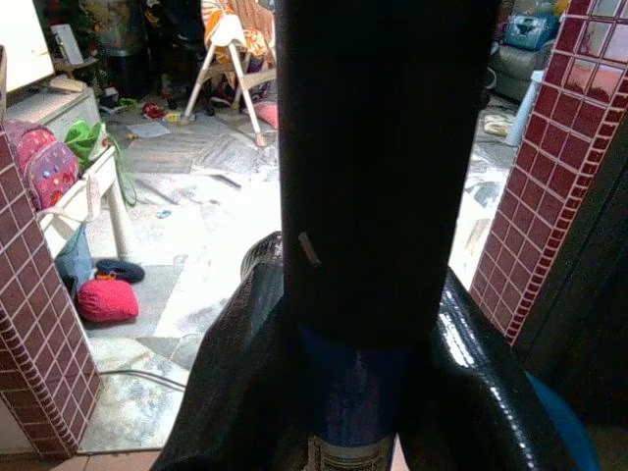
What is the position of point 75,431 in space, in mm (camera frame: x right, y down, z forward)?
(-487, 417, 817)

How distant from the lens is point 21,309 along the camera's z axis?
0.650 meters

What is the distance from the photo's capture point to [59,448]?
80.1 centimetres

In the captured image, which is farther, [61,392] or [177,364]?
[177,364]

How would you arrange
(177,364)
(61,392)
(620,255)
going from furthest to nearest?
(177,364), (61,392), (620,255)

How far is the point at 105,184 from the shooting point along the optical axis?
1.097m

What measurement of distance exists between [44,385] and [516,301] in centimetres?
86.7

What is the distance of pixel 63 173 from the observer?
90.8cm

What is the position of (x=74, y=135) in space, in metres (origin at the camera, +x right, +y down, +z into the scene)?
(-0.651, -0.253, 1.089)

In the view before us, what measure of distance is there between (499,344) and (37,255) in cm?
82.7

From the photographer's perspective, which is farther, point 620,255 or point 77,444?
point 77,444

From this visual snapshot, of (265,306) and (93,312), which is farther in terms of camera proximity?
(93,312)

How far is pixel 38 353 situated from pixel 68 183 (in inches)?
15.95

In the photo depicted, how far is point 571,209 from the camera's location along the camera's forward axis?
600 mm

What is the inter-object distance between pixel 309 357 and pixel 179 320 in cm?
115.7

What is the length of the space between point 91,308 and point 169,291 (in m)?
0.215

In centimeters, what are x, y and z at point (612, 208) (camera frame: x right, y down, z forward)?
(44.2, -2.9, 58.3)

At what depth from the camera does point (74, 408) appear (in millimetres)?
818

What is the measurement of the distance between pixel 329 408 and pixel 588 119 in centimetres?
64.4

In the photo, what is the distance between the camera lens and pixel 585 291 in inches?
26.71

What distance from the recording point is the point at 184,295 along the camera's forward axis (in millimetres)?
1214

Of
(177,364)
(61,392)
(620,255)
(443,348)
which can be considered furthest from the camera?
(177,364)

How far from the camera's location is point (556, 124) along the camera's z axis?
2.021 ft
